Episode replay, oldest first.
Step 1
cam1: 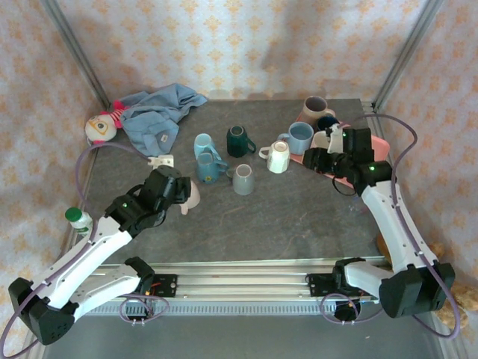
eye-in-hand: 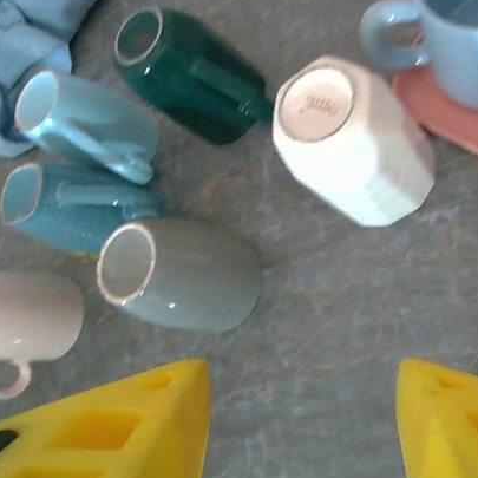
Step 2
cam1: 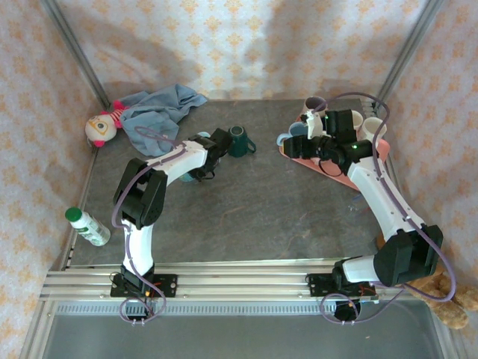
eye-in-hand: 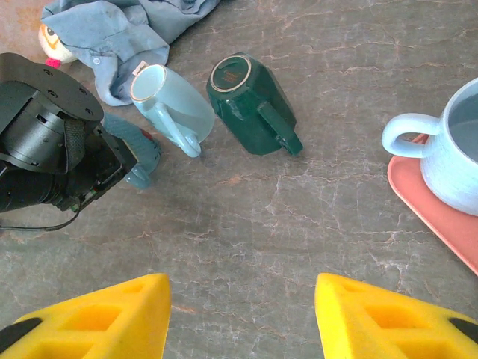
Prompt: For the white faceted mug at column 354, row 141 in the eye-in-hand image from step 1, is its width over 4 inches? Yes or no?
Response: no

